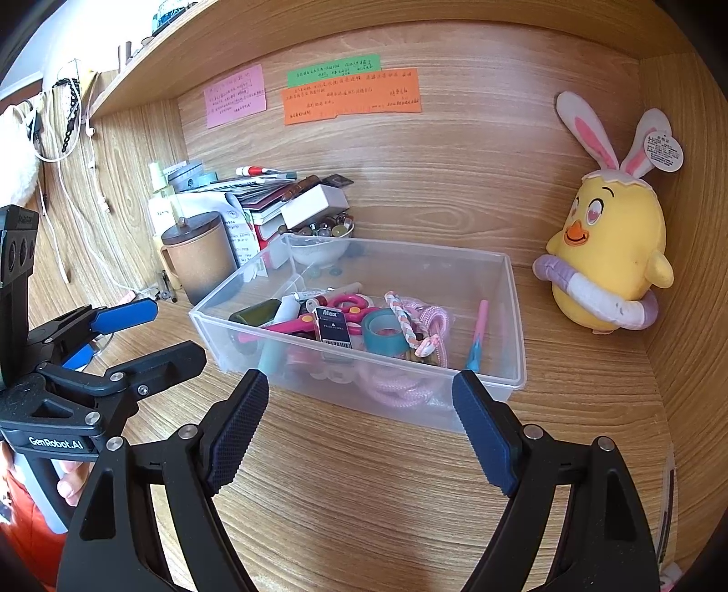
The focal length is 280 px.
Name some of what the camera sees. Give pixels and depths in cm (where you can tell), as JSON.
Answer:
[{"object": "clear plastic bin", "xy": [512, 314]}, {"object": "pink pen", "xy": [479, 330], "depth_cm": 24.9}, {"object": "braided pink cord", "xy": [410, 328]}, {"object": "staple box", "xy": [333, 328], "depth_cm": 22.1}, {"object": "yellow chick plush", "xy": [605, 255]}, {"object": "teal tape roll", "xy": [385, 333], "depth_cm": 21.3}]

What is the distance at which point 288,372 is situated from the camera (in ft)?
0.69

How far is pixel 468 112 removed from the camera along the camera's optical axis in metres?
0.27

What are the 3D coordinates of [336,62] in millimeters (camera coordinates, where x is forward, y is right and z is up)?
(282, -31, 329)

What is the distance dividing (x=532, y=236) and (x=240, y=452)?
16.06 inches

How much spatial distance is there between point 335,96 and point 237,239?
253 mm

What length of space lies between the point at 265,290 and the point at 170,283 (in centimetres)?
25.6

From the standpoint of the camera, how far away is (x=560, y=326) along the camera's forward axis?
0.845ft

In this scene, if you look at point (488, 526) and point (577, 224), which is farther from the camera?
point (577, 224)

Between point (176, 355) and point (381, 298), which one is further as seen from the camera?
point (381, 298)

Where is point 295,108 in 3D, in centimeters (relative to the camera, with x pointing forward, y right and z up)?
(34.5, -9.5, 29.2)

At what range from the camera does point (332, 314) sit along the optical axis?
230 mm

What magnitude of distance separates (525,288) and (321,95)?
0.39m

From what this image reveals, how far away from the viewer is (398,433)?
19.4cm

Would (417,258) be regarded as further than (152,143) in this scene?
No

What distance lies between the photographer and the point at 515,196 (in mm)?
314

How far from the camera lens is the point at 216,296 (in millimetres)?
237

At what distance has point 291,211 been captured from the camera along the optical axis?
366 millimetres
